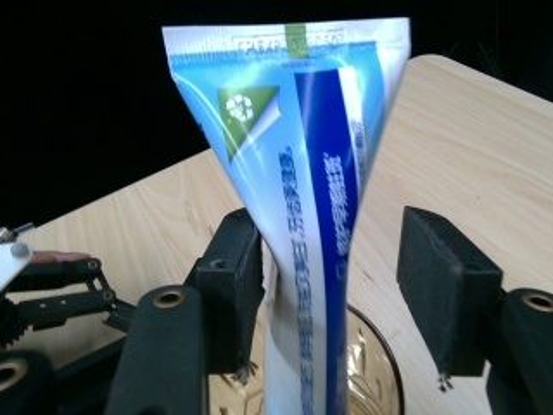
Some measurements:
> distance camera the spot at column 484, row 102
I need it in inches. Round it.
The camera is 14 inches from the spot at column 484, row 102.
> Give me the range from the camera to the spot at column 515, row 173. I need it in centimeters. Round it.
30 centimeters.
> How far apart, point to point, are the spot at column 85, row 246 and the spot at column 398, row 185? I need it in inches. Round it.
About 11 inches.
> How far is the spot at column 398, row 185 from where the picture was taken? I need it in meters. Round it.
I'd say 0.31 meters.
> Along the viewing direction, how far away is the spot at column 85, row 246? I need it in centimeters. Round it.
Approximately 34 centimeters.
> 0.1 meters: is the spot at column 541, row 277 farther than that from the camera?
Yes
